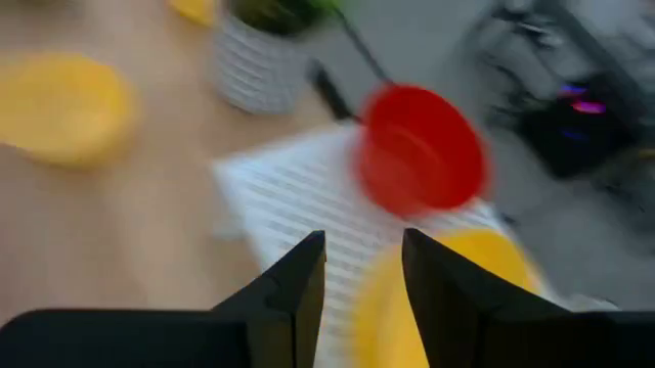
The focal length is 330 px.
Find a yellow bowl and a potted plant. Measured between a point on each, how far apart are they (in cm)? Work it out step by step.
Yellow bowl: at (67, 98), depth ≈ 35.0 cm
Potted plant: at (262, 60), depth ≈ 36.0 cm
Difference in the image plane ≈ 21.1 cm
Depth difference = 36.0 - 35.0 = 1.0 cm
Straight-line distance = sqrt(difference in the image plane^2 + depth difference^2) = sqrt(21.1^2 + 1.0^2) = 21.1 cm
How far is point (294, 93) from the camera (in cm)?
43.4
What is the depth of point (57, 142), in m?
0.329
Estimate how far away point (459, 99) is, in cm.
210.8
